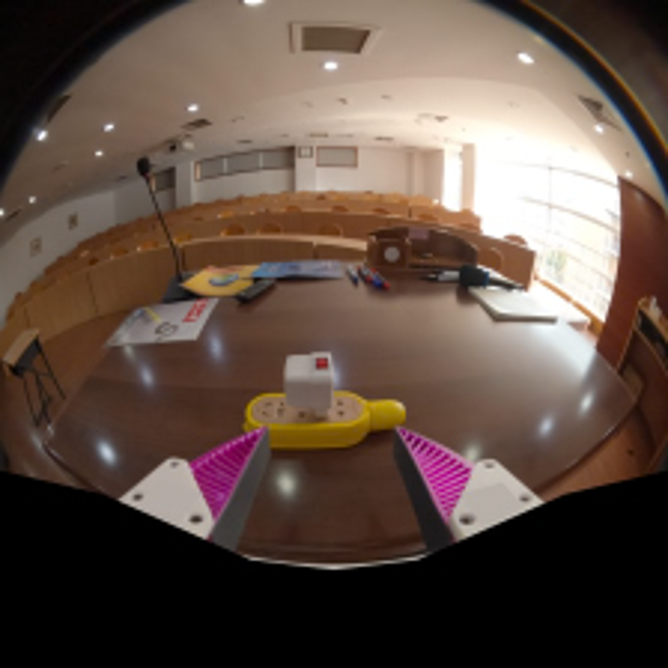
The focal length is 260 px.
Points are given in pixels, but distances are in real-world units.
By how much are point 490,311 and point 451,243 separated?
1.443 feet

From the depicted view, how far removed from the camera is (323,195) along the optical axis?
5253 mm

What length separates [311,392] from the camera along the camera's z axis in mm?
244

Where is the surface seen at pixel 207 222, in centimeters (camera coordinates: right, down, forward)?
(-202.1, -176.1, 352.6)

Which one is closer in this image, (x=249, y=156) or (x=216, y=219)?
(x=216, y=219)

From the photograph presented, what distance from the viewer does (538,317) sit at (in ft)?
1.82

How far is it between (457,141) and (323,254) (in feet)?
16.00

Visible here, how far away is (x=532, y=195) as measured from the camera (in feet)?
11.48

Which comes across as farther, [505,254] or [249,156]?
[249,156]

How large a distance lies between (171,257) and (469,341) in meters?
3.15

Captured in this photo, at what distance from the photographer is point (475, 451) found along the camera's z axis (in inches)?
9.94

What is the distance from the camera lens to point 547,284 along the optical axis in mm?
3656

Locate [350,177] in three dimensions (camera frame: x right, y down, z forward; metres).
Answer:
(0.464, -4.515, 6.616)

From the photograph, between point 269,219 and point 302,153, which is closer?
point 269,219

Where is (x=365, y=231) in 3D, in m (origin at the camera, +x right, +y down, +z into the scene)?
(0.393, -1.297, 3.139)

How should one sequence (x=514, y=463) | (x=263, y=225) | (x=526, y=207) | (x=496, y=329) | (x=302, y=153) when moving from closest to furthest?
(x=514, y=463) → (x=496, y=329) → (x=263, y=225) → (x=526, y=207) → (x=302, y=153)

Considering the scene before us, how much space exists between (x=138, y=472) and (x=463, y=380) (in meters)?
0.47

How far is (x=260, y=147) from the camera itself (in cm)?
564.7

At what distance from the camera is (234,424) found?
0.30 m

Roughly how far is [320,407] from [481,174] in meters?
6.38

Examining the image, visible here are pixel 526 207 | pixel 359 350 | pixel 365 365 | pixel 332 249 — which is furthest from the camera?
pixel 526 207

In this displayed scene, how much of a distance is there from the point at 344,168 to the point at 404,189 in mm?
1880

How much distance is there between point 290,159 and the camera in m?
6.35
